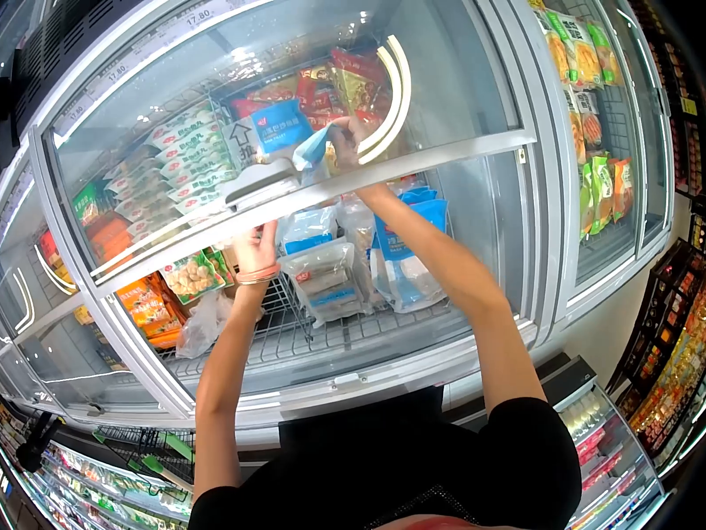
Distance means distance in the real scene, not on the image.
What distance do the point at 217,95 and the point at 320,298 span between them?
56.8 cm

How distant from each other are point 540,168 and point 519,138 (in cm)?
5.9

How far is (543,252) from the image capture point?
1.133 ft

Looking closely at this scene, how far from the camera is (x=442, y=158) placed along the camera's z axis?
0.268 metres

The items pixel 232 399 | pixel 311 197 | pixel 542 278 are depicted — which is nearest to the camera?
pixel 311 197

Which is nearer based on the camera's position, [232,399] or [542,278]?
[232,399]

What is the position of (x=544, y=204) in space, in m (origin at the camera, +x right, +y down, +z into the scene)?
(0.275, -0.084, 0.310)

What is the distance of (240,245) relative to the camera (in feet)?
1.167

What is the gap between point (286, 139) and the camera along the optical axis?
0.565 metres

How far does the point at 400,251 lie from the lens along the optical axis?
502 millimetres

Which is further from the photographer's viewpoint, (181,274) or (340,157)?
(181,274)

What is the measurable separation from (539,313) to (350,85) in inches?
24.00

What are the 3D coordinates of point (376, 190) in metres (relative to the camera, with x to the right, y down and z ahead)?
(0.031, -0.098, 0.348)

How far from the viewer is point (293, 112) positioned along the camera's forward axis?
1.757 ft

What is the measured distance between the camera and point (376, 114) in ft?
1.836

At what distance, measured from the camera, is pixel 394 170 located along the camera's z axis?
0.268 meters

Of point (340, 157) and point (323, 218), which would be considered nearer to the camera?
point (340, 157)

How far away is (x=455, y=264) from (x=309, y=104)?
0.507 meters

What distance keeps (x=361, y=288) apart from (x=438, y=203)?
0.976ft

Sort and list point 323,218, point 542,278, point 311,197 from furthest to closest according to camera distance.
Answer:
point 323,218, point 542,278, point 311,197

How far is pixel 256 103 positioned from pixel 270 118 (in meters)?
0.070

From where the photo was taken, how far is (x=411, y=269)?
55.8 centimetres

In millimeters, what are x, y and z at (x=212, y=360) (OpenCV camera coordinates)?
(-192, 133, 323)
